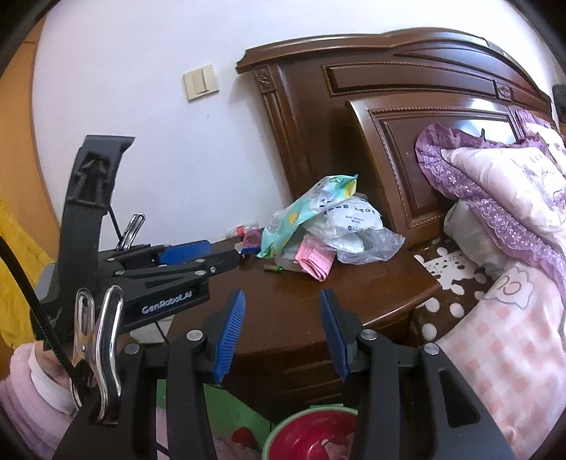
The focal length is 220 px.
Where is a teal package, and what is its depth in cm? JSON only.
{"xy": [331, 190], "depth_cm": 35.2}
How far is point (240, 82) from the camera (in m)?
0.45
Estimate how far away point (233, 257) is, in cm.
18.6
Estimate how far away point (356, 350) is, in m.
0.07
